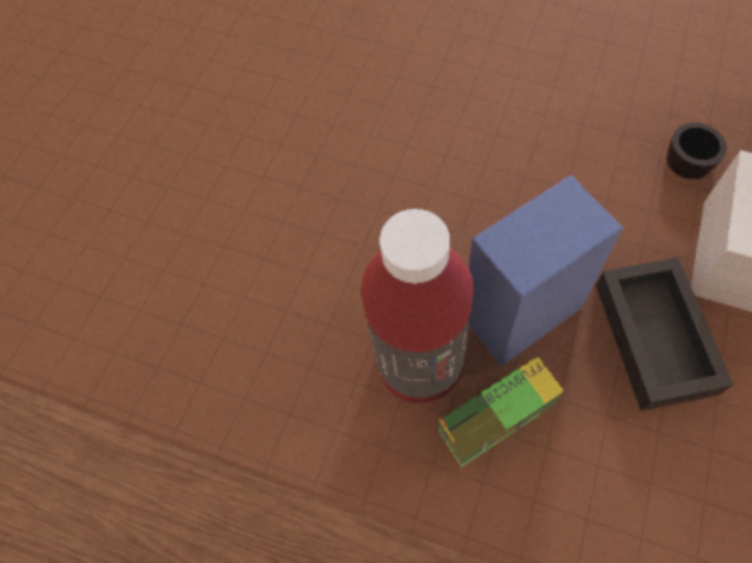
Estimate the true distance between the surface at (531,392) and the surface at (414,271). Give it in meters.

0.152

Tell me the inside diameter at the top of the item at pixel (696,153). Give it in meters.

0.030

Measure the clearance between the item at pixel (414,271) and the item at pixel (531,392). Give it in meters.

0.016

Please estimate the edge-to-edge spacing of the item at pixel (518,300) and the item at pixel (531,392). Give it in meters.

0.013

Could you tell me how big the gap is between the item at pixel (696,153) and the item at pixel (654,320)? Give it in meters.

0.080

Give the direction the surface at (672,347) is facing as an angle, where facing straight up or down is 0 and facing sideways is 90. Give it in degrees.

0

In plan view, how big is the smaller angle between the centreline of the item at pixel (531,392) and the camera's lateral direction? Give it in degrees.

30

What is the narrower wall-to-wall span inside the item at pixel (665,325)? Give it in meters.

0.037

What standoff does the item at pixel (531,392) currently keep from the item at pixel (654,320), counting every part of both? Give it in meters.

0.051

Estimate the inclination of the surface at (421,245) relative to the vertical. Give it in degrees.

90

